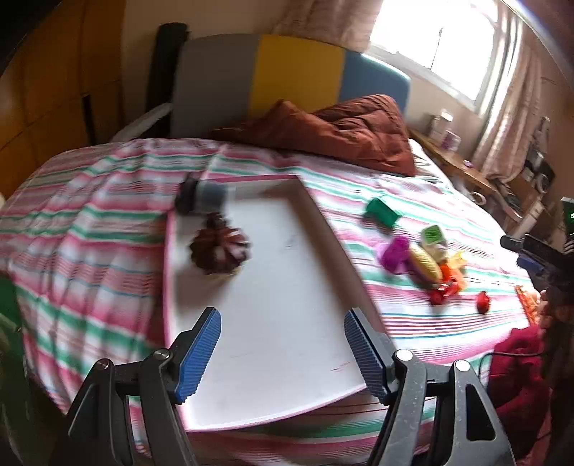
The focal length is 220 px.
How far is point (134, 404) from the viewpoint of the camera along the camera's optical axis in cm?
12.3

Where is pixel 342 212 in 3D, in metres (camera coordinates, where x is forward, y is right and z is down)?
(0.339, 0.094, -0.060)

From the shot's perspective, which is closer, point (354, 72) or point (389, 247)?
point (389, 247)

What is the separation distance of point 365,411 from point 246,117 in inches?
40.50

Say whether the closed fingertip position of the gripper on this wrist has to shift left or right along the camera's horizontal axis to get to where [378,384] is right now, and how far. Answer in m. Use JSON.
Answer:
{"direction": "right", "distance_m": 0.035}

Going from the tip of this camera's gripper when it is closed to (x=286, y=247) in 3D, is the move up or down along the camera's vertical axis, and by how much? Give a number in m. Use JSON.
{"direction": "up", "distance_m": 0.038}

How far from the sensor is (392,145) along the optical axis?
0.499 m

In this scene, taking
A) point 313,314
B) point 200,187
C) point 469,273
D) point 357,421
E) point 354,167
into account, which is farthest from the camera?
point 354,167

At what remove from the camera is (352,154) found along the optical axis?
0.445m

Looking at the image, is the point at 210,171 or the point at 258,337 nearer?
the point at 258,337

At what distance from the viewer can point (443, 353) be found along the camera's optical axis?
0.655ft

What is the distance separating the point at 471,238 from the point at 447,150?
3.285 ft

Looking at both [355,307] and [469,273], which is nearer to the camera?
[355,307]

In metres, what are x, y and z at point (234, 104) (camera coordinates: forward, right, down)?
(0.792, -0.208, -0.636)

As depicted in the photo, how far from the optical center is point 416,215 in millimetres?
395

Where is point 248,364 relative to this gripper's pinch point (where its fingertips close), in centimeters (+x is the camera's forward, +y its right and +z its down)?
(4.1, -2.9, 6.4)

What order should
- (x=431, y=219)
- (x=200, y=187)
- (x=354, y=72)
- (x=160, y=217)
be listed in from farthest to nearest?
(x=354, y=72), (x=431, y=219), (x=160, y=217), (x=200, y=187)

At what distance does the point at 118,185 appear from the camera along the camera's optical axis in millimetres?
309

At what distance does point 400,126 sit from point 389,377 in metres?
0.693

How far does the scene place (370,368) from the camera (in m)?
0.075

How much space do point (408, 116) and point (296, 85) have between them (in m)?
0.804

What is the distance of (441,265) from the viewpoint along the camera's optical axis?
297 millimetres

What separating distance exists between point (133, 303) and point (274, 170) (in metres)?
0.329

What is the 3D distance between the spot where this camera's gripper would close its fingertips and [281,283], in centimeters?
10.1

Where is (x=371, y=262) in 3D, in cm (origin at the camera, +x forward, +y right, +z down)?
(27.9, 11.9, 1.6)

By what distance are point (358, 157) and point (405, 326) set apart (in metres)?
0.381

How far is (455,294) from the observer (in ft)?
0.891
